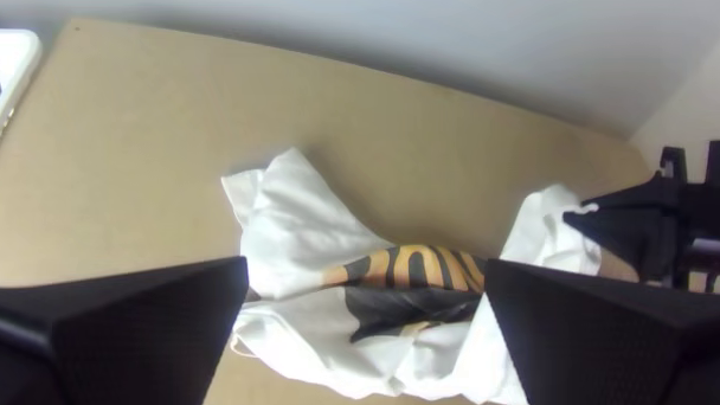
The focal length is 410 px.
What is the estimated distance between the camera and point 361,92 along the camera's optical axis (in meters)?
0.564

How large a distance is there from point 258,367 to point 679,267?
0.338 metres

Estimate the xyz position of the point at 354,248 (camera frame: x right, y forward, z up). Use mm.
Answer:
(-5, 373, -42)

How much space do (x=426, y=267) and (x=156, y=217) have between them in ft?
0.871

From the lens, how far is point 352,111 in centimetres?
53.5

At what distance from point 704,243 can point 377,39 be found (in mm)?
705

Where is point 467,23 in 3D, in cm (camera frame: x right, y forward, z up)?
(21.8, 75.0, 36.0)

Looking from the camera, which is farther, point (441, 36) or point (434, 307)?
point (441, 36)

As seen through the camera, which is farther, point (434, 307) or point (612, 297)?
point (434, 307)

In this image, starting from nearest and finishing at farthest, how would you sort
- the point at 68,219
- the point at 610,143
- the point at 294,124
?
the point at 68,219
the point at 294,124
the point at 610,143

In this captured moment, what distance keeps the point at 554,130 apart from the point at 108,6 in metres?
0.913

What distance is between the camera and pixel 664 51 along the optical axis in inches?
32.26

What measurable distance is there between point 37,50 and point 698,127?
1.580 meters

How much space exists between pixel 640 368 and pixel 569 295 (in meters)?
0.023

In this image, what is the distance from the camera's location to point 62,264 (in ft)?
0.968

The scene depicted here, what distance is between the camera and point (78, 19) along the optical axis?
0.446 m

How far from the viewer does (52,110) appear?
36.4 centimetres

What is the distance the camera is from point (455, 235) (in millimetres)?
482

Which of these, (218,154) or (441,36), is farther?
(441,36)

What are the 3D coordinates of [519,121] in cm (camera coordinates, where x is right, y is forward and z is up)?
(28.4, 67.9, 14.1)

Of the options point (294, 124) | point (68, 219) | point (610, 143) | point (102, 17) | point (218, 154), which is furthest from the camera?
point (610, 143)

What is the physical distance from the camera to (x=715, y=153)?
0.191m

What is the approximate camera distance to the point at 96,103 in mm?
394
